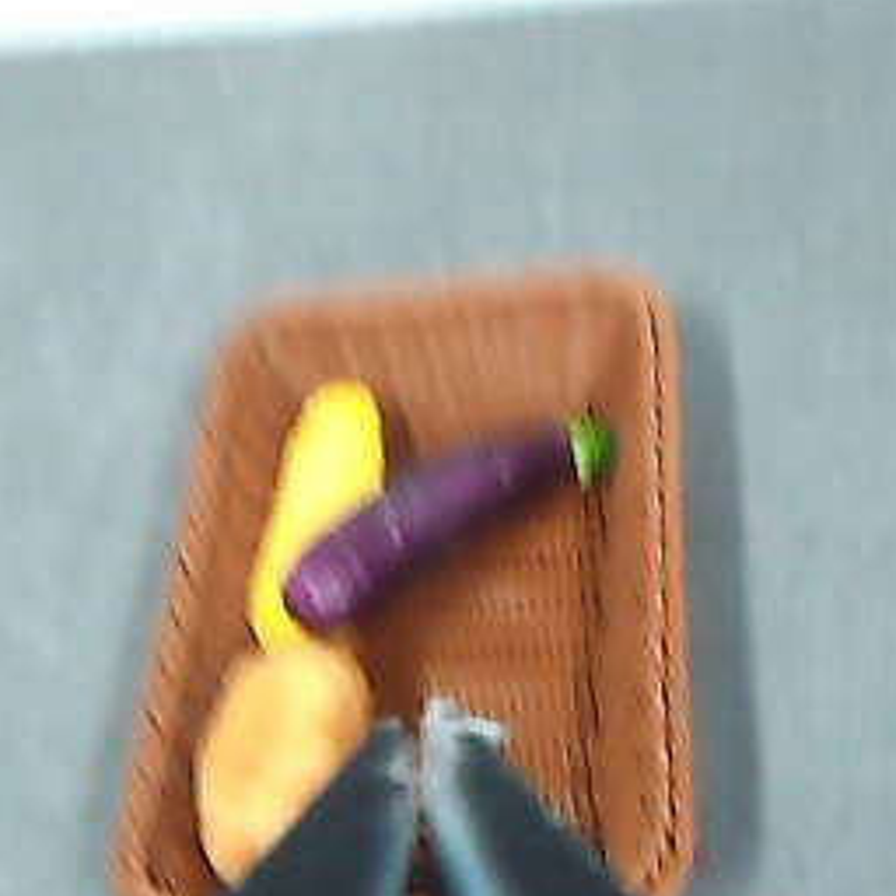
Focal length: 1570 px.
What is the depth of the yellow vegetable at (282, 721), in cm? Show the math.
Real span: about 7.7 cm
Edges: (196, 822), (344, 650)
Apparent span = sqrt((344 - 196)^2 + (822 - 650)^2) = 227 px
Depth = focal length * real span / apparent span = 1570 * 7.7 / 227 = 53.3 cm
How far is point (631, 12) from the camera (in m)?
0.850
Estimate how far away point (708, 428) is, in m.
0.669
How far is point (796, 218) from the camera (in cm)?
73.7
